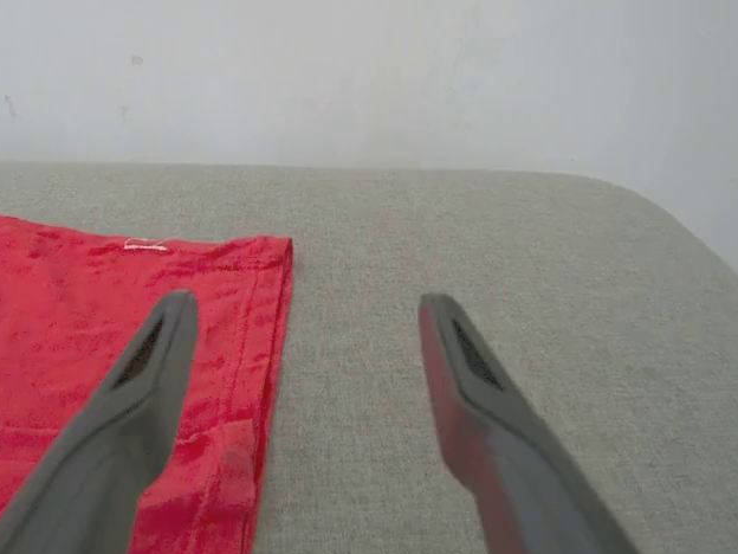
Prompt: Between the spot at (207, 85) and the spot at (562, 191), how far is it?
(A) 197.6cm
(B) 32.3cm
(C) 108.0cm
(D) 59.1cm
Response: (B) 32.3cm

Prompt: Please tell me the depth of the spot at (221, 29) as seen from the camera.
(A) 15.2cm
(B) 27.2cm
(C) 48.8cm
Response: (C) 48.8cm

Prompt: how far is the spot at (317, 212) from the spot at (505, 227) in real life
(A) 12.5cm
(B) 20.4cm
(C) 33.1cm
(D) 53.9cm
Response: (A) 12.5cm

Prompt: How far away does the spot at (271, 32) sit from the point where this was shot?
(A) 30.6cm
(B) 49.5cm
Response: (B) 49.5cm

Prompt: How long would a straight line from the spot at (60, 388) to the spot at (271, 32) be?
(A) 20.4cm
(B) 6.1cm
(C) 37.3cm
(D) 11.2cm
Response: (C) 37.3cm

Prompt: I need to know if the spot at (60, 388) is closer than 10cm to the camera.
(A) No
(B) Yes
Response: (A) No

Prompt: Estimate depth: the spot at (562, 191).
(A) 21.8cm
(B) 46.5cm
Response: (B) 46.5cm

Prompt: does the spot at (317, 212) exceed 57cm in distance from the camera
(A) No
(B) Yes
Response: (A) No

